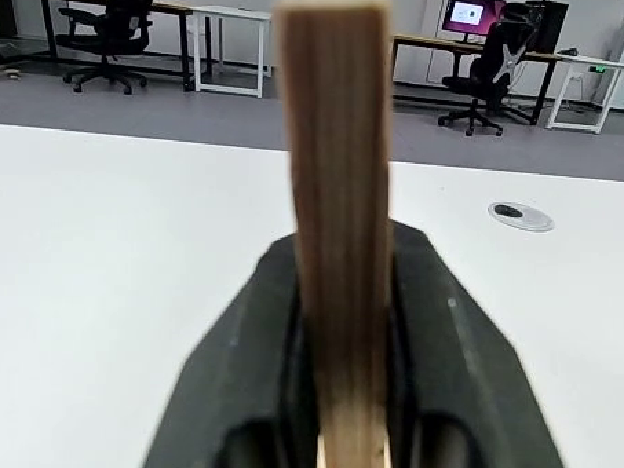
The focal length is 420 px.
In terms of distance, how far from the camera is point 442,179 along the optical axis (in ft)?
1.65

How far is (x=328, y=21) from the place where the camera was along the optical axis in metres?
0.05

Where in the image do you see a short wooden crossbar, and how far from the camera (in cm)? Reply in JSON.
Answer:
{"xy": [335, 114], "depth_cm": 5.2}

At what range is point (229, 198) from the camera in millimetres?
390

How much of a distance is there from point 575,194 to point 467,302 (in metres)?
0.54

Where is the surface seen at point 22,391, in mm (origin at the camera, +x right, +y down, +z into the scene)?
(-132, 72, 197)

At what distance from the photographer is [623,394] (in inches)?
8.99

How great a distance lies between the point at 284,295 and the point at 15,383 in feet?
0.65

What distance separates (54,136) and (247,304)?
20.17 inches

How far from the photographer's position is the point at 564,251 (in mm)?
374

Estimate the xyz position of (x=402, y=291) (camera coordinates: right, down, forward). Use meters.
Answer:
(0.015, 0.009, 0.067)

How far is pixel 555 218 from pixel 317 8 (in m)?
0.47

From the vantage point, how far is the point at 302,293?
0.209 ft

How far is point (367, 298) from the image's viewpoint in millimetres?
62

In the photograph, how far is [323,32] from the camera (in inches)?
1.85
